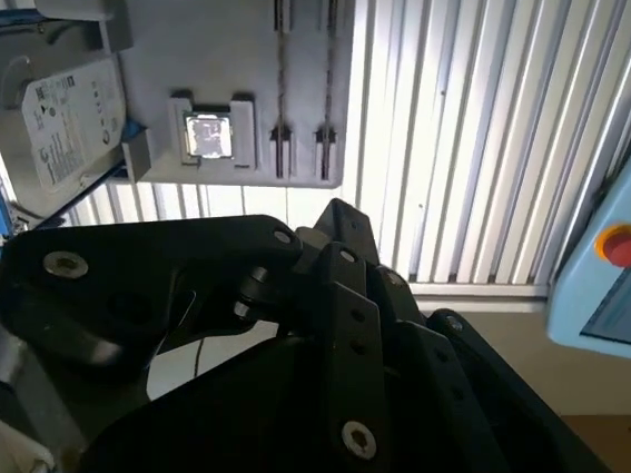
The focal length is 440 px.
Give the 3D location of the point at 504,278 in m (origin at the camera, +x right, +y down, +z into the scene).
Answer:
(0.186, 0.042, 0.425)

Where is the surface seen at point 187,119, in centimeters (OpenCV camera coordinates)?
(-9.7, -8.9, 33.8)

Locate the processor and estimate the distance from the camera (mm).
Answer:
[208,137], 344 mm

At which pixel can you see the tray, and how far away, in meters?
[184,49], 0.323 meters

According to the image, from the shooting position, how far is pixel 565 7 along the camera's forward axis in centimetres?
30.9

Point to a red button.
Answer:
(621, 245)

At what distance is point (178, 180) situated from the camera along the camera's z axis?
37.4cm

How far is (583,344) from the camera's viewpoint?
1.393 ft

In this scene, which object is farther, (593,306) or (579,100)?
(593,306)

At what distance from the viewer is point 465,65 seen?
1.086 feet

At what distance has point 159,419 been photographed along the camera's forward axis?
0.199ft

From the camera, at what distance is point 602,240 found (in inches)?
14.46

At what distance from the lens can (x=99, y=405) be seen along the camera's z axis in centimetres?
6.6

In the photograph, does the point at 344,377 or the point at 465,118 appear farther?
the point at 465,118

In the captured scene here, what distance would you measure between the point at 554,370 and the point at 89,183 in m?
0.498

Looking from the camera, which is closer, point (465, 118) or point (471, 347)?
point (471, 347)

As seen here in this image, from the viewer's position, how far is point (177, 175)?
0.371 m

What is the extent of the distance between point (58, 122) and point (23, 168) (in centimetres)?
4.1

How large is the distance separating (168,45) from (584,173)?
35.4 cm

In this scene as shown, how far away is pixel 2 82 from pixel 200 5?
0.478 feet

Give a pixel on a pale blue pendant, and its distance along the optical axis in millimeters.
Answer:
(630,295), 398 millimeters
